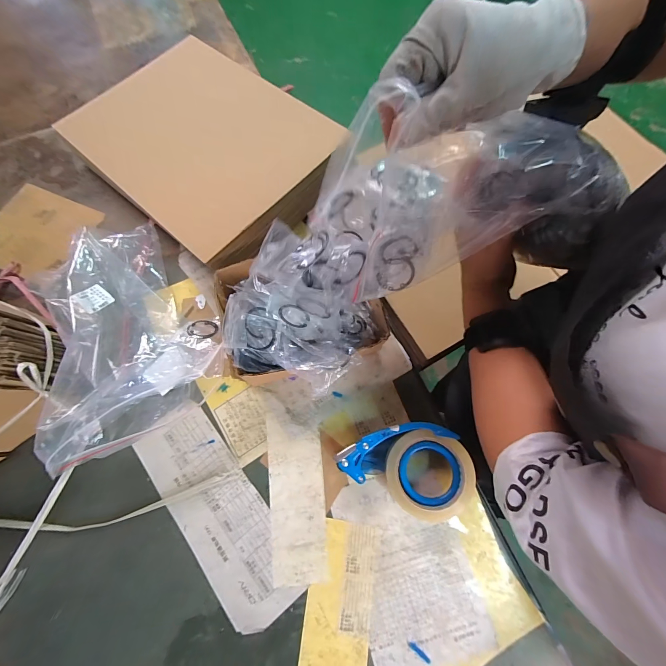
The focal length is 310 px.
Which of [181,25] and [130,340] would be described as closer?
[130,340]

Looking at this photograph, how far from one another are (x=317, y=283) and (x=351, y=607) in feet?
1.293

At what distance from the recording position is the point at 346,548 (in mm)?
399

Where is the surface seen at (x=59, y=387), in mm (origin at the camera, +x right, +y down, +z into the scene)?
(-326, 65, 371)

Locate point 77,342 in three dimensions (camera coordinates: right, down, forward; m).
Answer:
(-0.325, 0.012, 0.396)

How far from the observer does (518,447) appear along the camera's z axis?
25.8 centimetres

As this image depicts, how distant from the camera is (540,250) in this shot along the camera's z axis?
0.327 meters

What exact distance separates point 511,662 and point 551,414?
336mm

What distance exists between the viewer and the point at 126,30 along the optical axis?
2.396 ft

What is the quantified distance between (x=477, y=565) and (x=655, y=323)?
1.246 ft

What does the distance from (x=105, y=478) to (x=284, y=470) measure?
0.806 feet

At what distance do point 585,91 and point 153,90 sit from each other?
0.678 metres

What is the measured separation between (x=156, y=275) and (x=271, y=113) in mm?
369

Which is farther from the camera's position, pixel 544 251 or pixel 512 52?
pixel 544 251

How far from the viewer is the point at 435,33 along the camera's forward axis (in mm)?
189

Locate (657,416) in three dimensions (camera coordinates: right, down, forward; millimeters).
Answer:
(153, 39, 147)

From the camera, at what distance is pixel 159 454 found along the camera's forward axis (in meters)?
0.439

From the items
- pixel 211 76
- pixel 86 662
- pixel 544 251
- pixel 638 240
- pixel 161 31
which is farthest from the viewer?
pixel 161 31

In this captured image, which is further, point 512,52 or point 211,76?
point 211,76

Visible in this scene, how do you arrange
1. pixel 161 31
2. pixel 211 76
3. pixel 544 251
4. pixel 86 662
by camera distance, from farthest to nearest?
1. pixel 161 31
2. pixel 211 76
3. pixel 86 662
4. pixel 544 251

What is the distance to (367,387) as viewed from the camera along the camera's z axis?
46.1 centimetres

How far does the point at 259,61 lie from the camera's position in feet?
5.940

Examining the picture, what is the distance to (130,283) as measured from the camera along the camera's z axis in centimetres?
44.9
